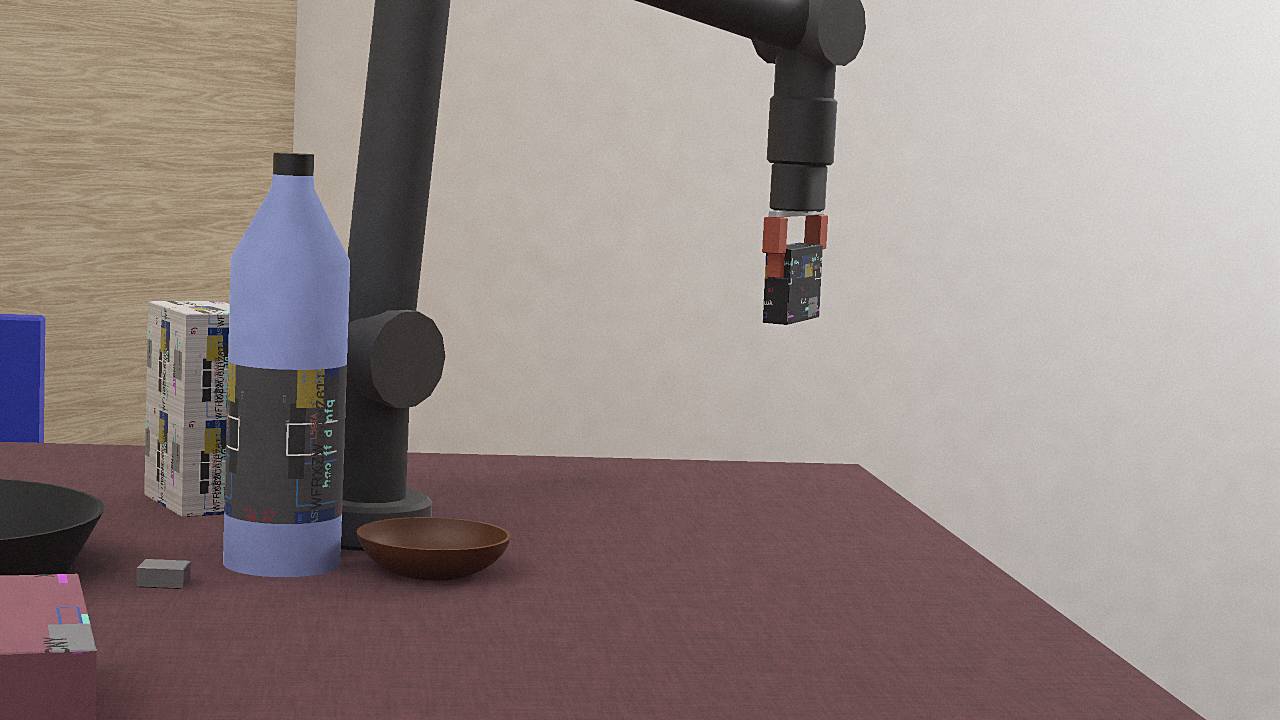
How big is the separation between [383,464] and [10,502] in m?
0.289

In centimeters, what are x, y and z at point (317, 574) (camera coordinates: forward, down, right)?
(148.0, 16.0, -24.1)

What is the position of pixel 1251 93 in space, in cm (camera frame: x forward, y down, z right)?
(353.1, -47.5, 108.9)

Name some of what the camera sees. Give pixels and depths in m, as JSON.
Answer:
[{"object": "box", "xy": [794, 286], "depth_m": 1.953}, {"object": "bottle", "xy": [286, 383], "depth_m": 1.449}]

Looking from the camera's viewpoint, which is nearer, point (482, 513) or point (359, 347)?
point (359, 347)

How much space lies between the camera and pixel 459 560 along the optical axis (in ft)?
4.770

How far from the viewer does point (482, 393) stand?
465.1 centimetres

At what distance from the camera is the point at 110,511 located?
1.664 metres

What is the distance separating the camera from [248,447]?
1459mm

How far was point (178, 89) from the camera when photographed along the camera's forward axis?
4.650 m

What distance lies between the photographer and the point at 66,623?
1.076m

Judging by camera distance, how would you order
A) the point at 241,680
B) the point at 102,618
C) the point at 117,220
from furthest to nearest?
the point at 117,220 → the point at 102,618 → the point at 241,680

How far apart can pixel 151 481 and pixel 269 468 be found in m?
0.305

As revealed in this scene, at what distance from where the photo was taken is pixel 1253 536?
3.585 meters

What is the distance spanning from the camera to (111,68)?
14.722ft

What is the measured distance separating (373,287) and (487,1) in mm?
3097

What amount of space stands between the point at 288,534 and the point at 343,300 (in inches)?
7.00

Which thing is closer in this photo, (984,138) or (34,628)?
(34,628)
